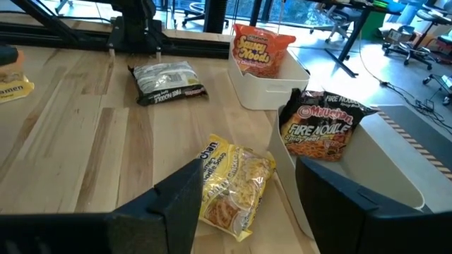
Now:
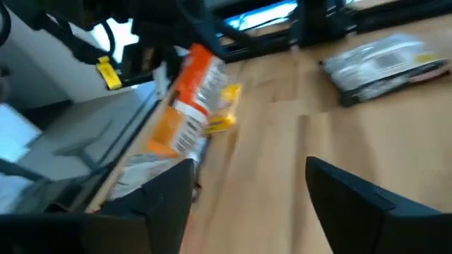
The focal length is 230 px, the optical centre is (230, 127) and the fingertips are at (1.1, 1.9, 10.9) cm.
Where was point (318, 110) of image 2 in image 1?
[121, 105]
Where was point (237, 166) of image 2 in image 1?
[33, 145]
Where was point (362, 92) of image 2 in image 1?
[155, 96]
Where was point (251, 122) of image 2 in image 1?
[56, 108]
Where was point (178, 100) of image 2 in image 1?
out of view
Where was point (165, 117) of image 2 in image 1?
out of view
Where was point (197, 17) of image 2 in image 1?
out of view
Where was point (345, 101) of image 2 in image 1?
[142, 101]
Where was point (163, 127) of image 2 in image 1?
out of view
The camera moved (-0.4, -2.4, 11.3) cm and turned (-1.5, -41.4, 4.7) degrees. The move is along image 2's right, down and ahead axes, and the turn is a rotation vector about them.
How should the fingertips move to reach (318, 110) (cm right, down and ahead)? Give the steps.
Match in image 1: (121, 105)
Lens distortion: small
With the camera's turn undone = (121, 105) rotated by (1.5, 41.4, -4.7) degrees = (294, 102)
Parallax in x = 294 - 318 = -24 px
Pixels from centre = 294 - 230 = 64 px
Depth = (focal length × move right - pixels from centre × move ahead) / parallax = (230 × (-0.4) - 64 × 11.3) / (-24) = (-92 - 723.2) / (-24) = -815.2 / (-24) = 34.0 cm
Right of the camera = (x - centre x) × depth / focal length = (318 - 230) × 34.0 / 230 = 13.0 cm
Down from the camera = (y - centre y) × depth / focal length = (110 - 127) × 34.0 / 230 = -2.5 cm
From the fingertips = (right, down, depth) - fingertips = (13.0, -2.5, 34.0) - (1.1, 1.9, 10.9) = (11.9, -4.4, 23.1) cm
Between the fingers? no
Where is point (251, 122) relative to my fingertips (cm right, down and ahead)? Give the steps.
Match in image 1: (56, 108)
Lens distortion: small, but the point shifts too little to triangulate reliably
Depth ≈ 37.3 cm
Right of the camera = (x - centre x) × depth / focal length = (251 - 230) × 37.3 / 230 = 3.4 cm
Down from the camera = (y - centre y) × depth / focal length = (122 - 127) × 37.3 / 230 = -0.8 cm
From the fingertips = (right, down, depth) - fingertips = (3.4, -0.8, 37.3) - (1.1, 1.9, 10.9) = (2.3, -2.7, 26.4) cm
Between the fingers? no
